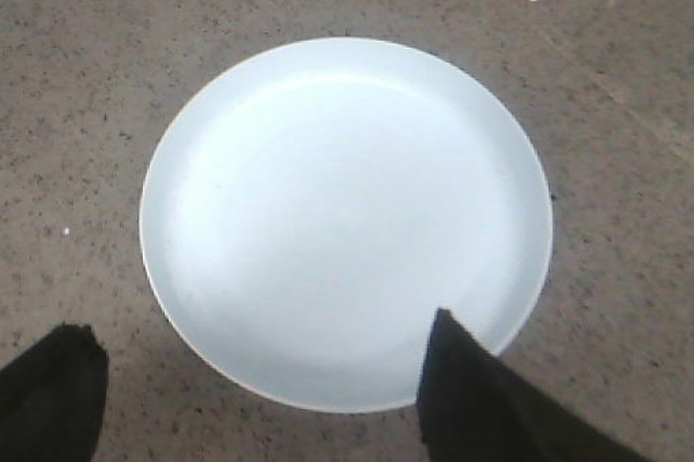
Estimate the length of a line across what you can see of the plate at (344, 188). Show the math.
Real span ≈ 18.2 cm
Edge pixels: (170, 322), (517, 123)
Span in pixels = √((517 − 170)² + (322 − 123)²) = 400 px
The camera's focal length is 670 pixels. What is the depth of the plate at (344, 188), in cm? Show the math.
Depth = focal length × real span ÷ span in pixels = 670 × 18.2 ÷ 400 = 30.5 cm
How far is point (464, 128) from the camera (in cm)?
32.1
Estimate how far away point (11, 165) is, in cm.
34.0
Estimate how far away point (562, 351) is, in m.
0.29
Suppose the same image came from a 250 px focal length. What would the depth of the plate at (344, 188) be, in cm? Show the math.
Depth = focal length × real span ÷ span in pixels = 250 × 18.2 ÷ 400 = 11.4 cm
